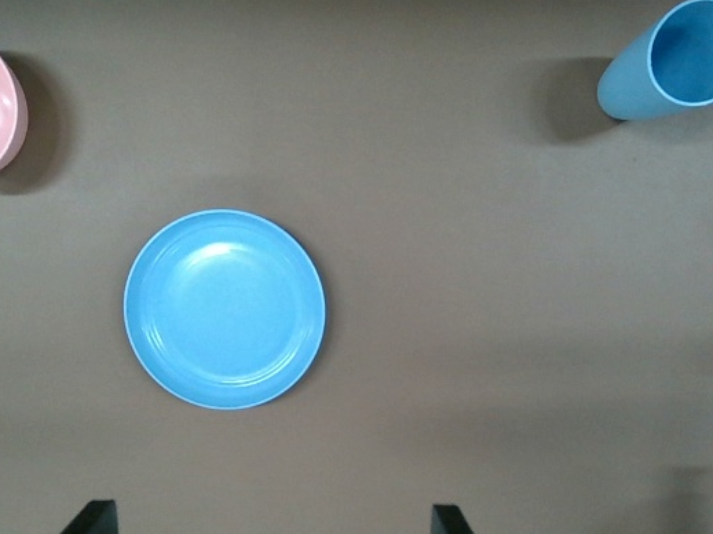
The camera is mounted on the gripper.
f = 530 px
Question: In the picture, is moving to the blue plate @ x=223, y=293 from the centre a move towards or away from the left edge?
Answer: towards

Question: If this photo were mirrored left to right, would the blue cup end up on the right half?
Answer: no

